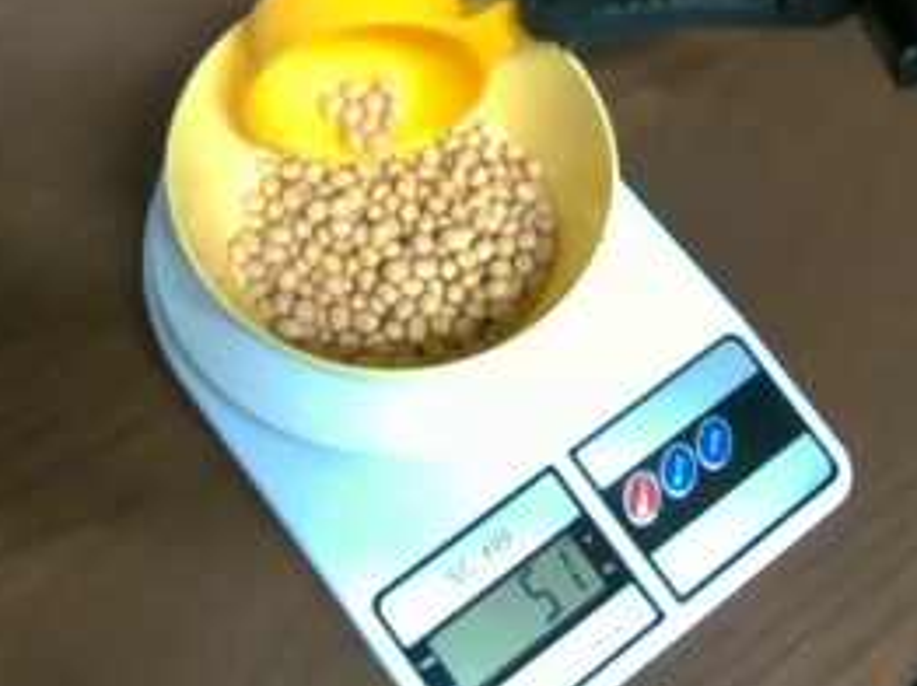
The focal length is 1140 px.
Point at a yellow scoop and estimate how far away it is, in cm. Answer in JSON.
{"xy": [365, 15], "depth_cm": 27.5}
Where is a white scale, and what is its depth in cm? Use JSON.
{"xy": [537, 502], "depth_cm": 33.7}
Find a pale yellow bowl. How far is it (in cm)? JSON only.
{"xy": [544, 103], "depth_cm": 32.8}
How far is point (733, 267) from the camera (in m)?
0.39
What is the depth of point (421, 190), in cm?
33.7
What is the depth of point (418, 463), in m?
0.34
